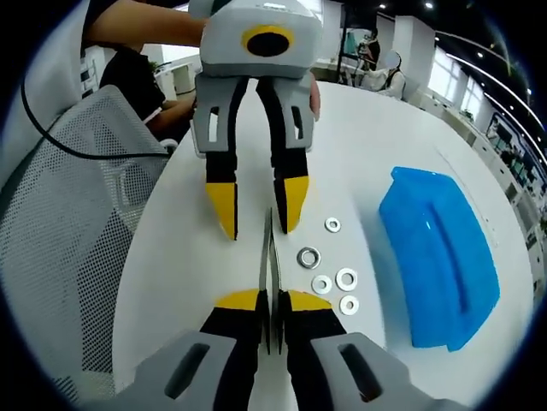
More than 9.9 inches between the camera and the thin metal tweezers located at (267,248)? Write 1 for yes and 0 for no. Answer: 0
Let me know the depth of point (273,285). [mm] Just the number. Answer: 126
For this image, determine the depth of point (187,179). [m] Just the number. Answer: 0.193
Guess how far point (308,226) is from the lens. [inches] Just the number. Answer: 6.3
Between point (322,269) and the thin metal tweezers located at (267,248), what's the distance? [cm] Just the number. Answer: 4.7
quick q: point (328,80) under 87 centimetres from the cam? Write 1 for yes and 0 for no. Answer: 0
